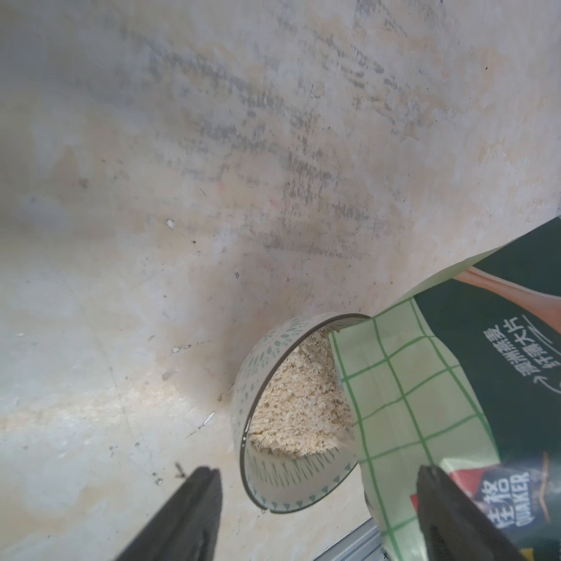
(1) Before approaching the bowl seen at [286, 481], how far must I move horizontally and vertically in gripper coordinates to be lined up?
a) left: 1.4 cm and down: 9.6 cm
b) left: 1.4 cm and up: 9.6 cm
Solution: a
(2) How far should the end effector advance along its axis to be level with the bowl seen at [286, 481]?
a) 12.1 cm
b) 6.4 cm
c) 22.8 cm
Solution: b
